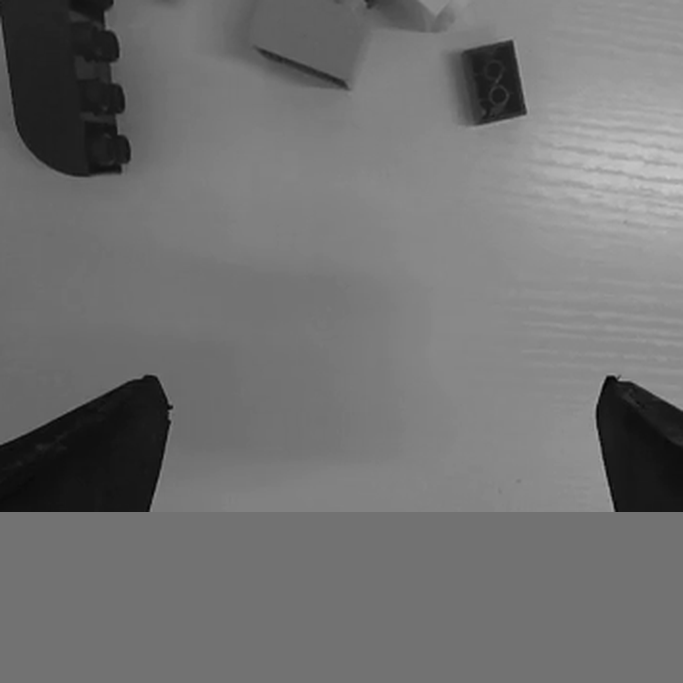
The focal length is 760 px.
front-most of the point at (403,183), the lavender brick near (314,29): the lavender brick near (314,29)
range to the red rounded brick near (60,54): 22.5 centimetres
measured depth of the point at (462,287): 25.8 centimetres
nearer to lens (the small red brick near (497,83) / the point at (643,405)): the point at (643,405)
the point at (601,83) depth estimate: 24.7 centimetres
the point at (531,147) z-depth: 25.1 centimetres
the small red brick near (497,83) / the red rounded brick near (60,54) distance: 13.0 centimetres
